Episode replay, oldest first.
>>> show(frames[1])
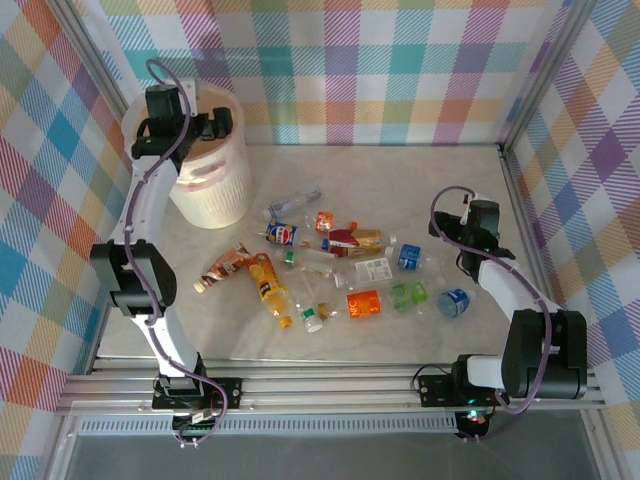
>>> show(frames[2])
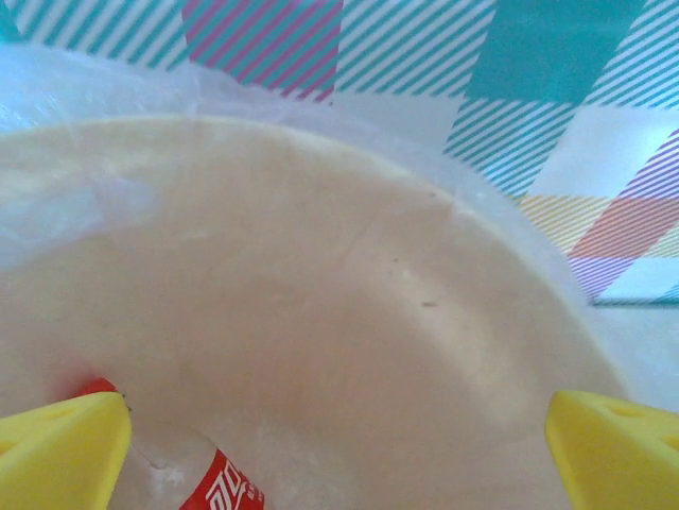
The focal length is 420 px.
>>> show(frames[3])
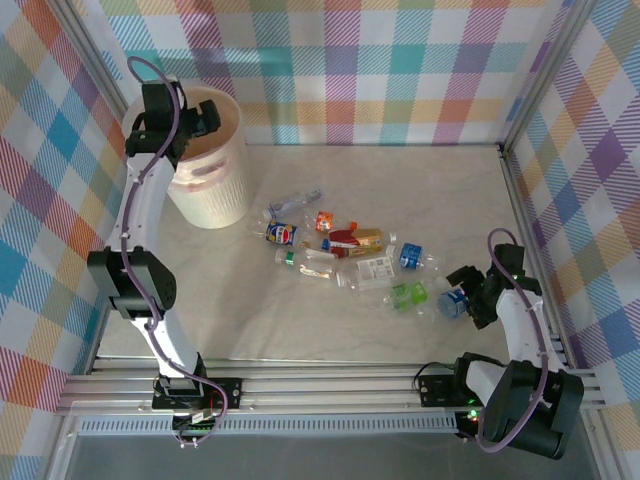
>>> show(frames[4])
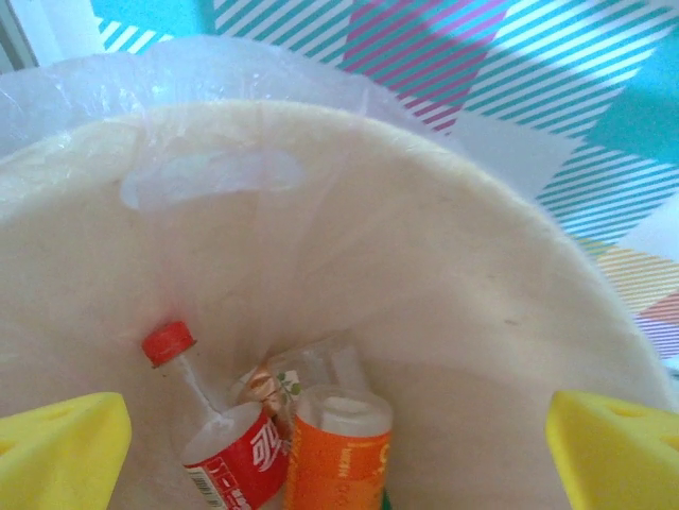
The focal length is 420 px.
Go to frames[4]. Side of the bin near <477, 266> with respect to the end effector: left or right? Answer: right
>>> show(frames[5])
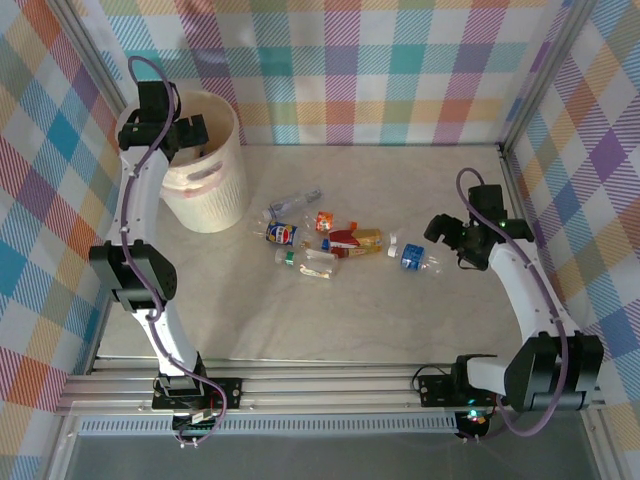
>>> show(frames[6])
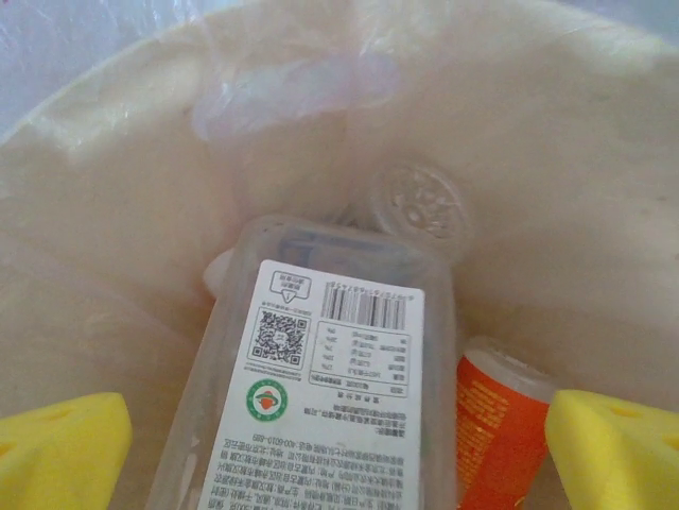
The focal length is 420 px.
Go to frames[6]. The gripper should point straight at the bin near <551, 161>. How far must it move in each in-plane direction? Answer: 95 mm right and 30 mm up
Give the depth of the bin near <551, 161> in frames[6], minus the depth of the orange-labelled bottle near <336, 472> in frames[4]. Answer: -40 mm
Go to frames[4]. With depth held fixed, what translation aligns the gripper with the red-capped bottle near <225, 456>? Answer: 67 mm left and 151 mm down
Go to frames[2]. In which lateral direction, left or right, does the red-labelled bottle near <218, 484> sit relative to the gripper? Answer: left
